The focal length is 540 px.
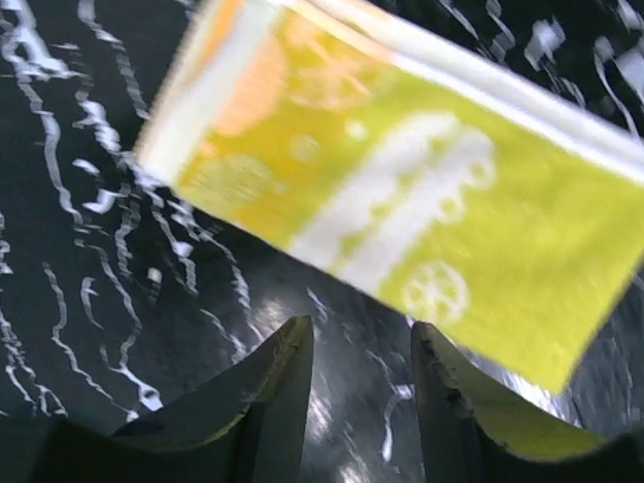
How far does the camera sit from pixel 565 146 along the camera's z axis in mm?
253

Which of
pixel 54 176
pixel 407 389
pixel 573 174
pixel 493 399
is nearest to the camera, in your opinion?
pixel 493 399

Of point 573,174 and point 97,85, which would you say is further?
point 97,85

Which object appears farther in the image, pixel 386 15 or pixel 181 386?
pixel 181 386

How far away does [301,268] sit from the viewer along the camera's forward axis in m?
0.287

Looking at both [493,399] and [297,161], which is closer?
[493,399]

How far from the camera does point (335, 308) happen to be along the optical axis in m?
0.285

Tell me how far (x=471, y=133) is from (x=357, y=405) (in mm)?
152

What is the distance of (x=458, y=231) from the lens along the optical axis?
0.855 ft

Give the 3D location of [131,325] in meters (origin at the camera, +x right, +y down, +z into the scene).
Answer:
(-0.103, 0.046, 0.301)

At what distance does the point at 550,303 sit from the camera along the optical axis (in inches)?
10.00

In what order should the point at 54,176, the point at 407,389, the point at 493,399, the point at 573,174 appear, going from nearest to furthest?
1. the point at 493,399
2. the point at 573,174
3. the point at 407,389
4. the point at 54,176

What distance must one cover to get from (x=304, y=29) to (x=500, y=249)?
14.3 centimetres

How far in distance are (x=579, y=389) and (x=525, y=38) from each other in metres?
0.182

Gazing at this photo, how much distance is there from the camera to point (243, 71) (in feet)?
0.889

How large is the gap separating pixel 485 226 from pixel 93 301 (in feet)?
0.694

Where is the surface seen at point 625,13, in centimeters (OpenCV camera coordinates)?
(15.1, -11.4, 26.0)

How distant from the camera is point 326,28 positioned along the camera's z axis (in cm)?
26.7

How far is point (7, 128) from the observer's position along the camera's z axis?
1.005ft

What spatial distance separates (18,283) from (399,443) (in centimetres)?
22.5

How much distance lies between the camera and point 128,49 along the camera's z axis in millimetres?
296

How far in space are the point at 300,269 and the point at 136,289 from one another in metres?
0.090

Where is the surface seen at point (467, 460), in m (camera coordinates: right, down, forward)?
(0.021, 0.032, 0.077)
